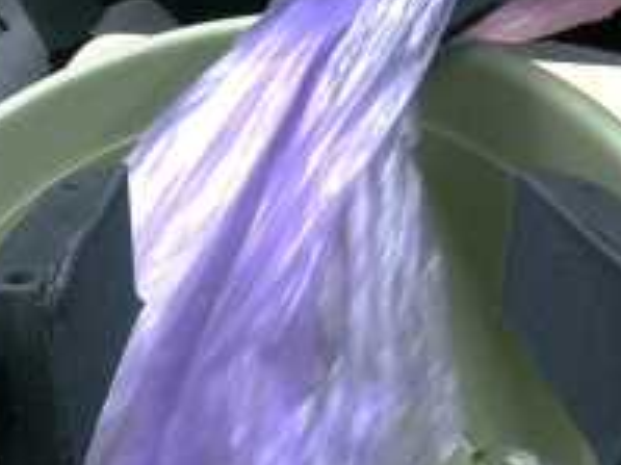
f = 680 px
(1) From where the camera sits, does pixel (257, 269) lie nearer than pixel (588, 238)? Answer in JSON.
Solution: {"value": false}
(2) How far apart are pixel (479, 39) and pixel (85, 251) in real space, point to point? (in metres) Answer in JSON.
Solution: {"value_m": 0.135}
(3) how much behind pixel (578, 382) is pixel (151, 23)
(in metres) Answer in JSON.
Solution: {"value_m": 1.382}
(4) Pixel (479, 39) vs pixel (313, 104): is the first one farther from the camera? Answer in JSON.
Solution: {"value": true}
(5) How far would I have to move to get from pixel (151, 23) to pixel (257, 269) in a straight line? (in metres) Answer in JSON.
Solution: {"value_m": 1.456}
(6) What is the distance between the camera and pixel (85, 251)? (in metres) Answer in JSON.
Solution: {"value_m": 0.083}
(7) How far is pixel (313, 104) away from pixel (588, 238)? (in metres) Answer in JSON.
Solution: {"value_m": 0.076}
